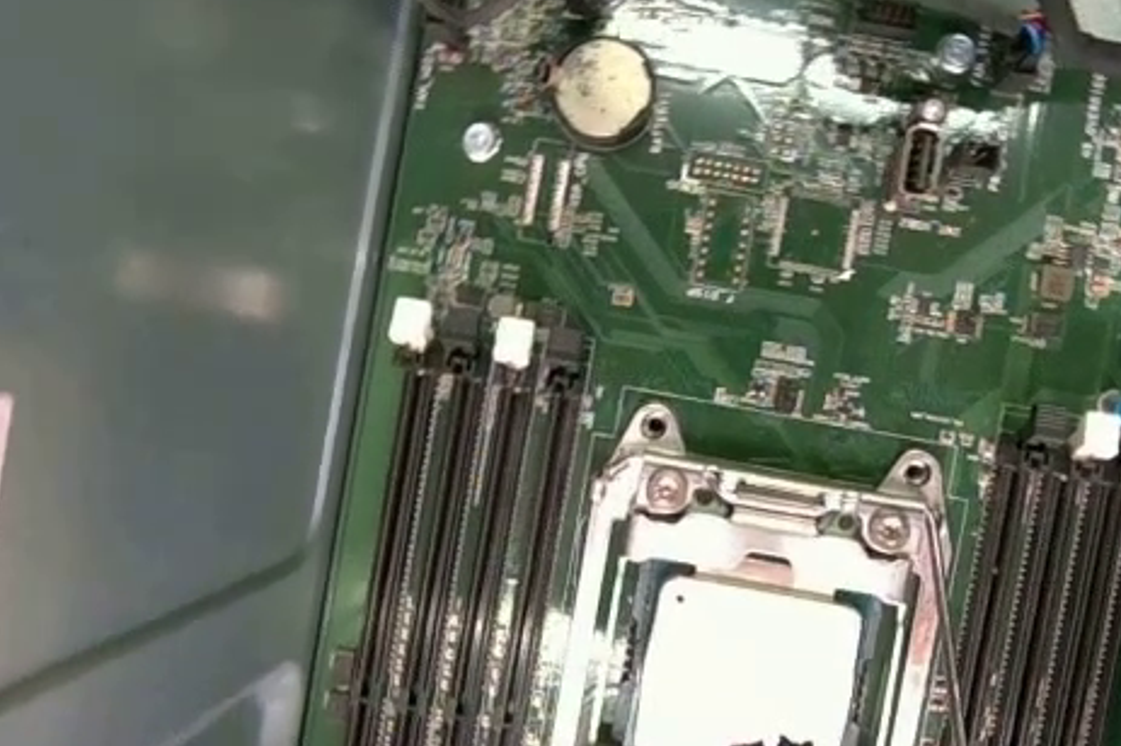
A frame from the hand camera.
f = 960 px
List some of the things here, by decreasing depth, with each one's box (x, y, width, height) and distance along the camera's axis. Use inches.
silver screw: [462, 121, 39, 41], 7.9 in
silver screw: [937, 34, 41, 44], 7.8 in
silver screw: [644, 467, 46, 49], 7.7 in
silver screw: [867, 509, 43, 43], 7.7 in

